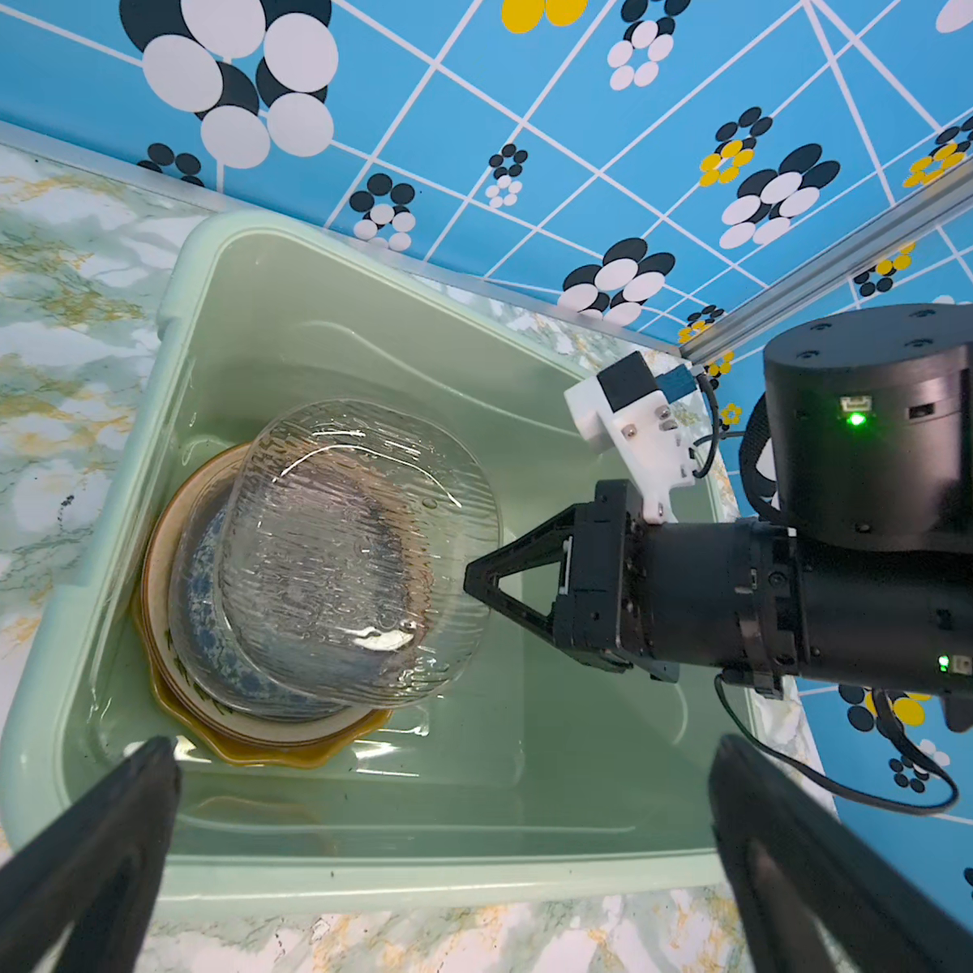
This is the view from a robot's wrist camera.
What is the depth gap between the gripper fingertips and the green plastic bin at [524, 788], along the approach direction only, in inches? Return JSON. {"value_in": 8.5}
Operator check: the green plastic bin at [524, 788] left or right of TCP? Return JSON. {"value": "right"}
